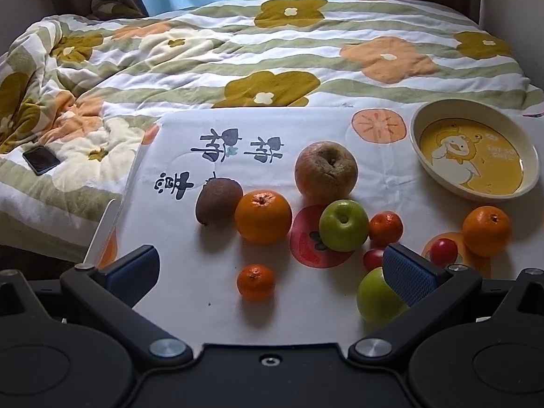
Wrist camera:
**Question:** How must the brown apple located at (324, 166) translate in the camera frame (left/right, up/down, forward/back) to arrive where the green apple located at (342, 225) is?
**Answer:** 0.013 meters to the right; 0.058 meters down; 0.035 meters back

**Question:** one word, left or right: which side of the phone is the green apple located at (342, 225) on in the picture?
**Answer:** right

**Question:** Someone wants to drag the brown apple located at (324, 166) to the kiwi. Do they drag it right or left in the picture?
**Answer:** left

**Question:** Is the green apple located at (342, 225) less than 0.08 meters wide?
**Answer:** yep

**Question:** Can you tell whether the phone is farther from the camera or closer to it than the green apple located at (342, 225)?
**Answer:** farther

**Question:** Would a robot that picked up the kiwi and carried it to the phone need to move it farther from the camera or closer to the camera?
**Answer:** farther

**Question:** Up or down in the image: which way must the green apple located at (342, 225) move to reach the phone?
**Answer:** up

